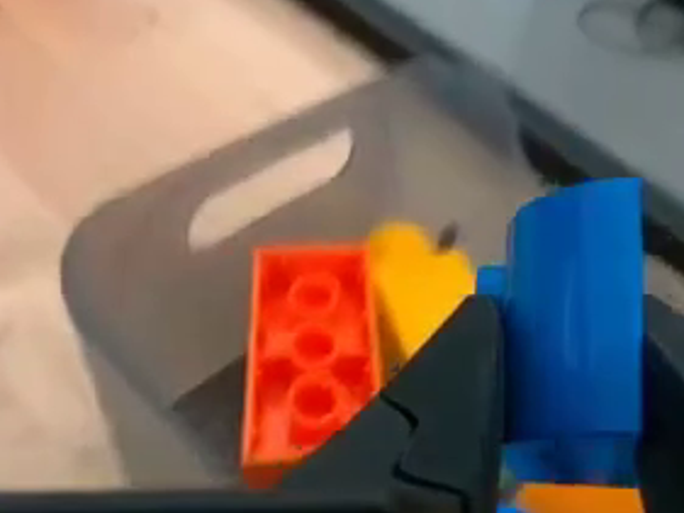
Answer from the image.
Q: The studded orange-red brick seen at x=310, y=346 nearer to the lens than the smooth blue block seen at x=575, y=329?
A: no
Q: Looking at this photo, what's the depth of the spot at x=220, y=168, in metres?
A: 0.198 m
Q: Checking: how far is the spot at x=142, y=244 from my camera right now, in metres?
A: 0.191 m
Q: Estimate the distance that separates the studded orange-red brick seen at x=310, y=346 and the smooth blue block seen at x=575, y=329. Give it in metres.
A: 0.123 m
Q: Depth order question: does the spot at x=505, y=42 come after the spot at x=157, y=224 going away from the camera?
A: yes
